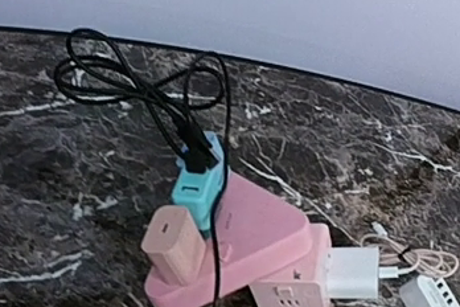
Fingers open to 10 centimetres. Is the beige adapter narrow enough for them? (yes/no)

Yes.

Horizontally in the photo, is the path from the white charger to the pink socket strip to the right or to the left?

left

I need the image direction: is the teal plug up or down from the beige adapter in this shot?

up

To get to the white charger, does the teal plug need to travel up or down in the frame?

down

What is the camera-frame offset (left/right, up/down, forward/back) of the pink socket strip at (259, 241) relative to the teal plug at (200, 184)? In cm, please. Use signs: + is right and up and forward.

(4.4, -4.2, 0.2)

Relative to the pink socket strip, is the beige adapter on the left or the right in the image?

left

